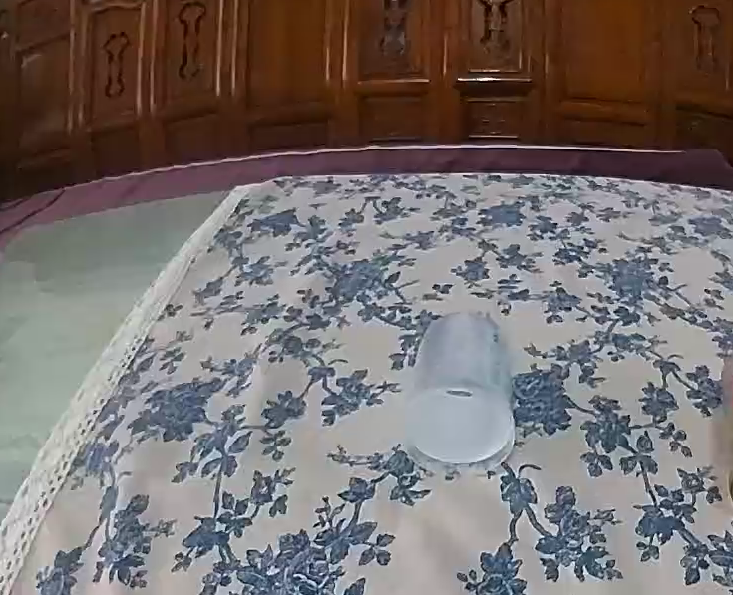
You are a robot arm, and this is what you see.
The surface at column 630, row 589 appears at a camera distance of 23.3 cm.
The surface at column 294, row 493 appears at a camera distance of 31.2 cm.
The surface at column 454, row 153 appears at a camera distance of 124.7 cm.
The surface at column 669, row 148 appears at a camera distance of 127.4 cm.
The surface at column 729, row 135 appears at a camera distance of 123.8 cm.
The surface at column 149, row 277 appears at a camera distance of 59.2 cm.
